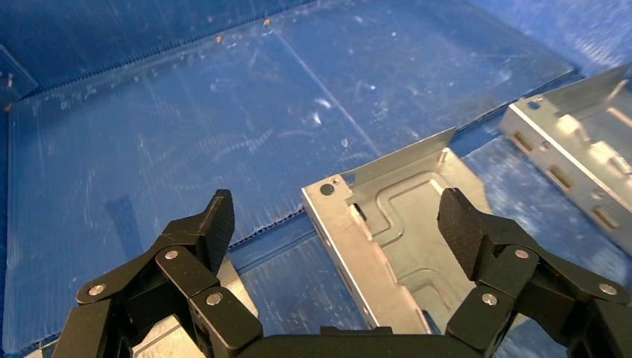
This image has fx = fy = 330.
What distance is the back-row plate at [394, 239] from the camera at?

20.6cm.

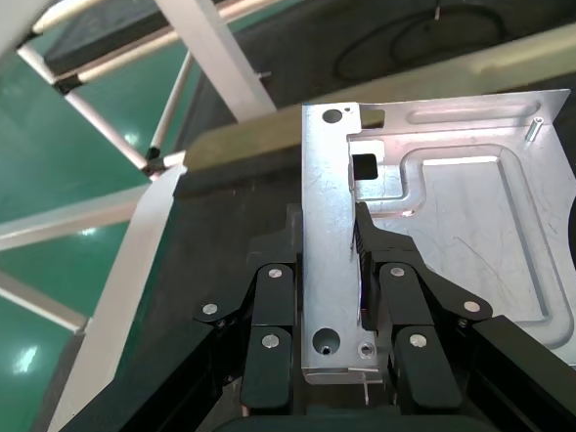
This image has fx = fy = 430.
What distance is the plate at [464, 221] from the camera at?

18.2cm.

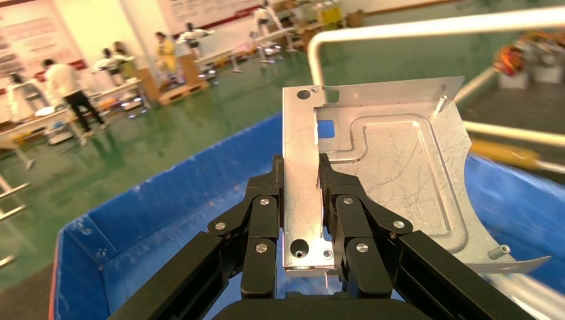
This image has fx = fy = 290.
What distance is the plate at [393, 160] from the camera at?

18.8cm.

